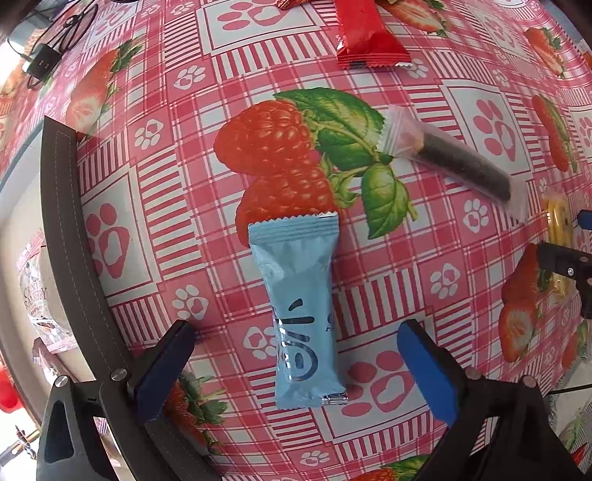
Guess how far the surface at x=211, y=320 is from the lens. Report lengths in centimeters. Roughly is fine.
11 cm

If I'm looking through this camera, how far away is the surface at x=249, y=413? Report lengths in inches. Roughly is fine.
4 in

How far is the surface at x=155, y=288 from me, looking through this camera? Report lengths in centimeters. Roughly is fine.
11 cm

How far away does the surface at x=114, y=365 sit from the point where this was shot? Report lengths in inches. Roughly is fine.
4 in

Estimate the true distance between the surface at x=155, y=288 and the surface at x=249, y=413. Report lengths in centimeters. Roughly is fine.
9 cm

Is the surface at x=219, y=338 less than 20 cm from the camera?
yes

